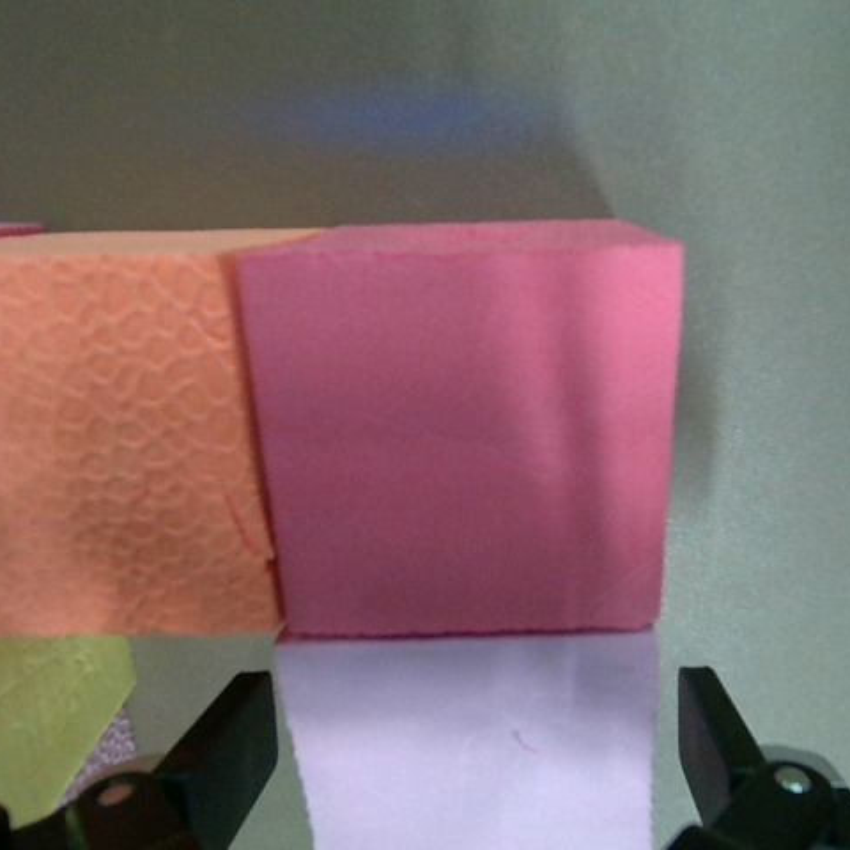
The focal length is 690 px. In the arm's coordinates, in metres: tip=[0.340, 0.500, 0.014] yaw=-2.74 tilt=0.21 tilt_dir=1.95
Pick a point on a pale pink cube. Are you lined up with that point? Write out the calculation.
Pale pink cube: at (464, 744)
Going straight down, the gripper lands at: (477, 677)
Offset right in the picture ≈ 0.001 m
Offset up in the picture ≈ 0.022 m, ignoring height (the point only appears below the landing spot because of the viewpoint)
Picture right, in the arm's axes = (cos(yaw), sin(yaw)) = (cos(-2.74), sin(-2.74)) = (-0.920, -0.391)
Picture up, in the arm's axes = (-sin(yaw), cos(yaw)) = (0.391, -0.920)
Move = offset right * picture right + offset up * picture up = 0.001 * (-0.920, -0.391) + 0.022 * (0.391, -0.920) = (0.008, -0.021) m
New position = tip + move = (0.340, 0.500) + (0.008, -0.021) = (0.348, 0.479) m
Distance to move = sqrt(0.008^2 + (-0.021)^2) = 0.022 m
Lined up (within 0.02 m)? 0.022 >= 0.02, so no
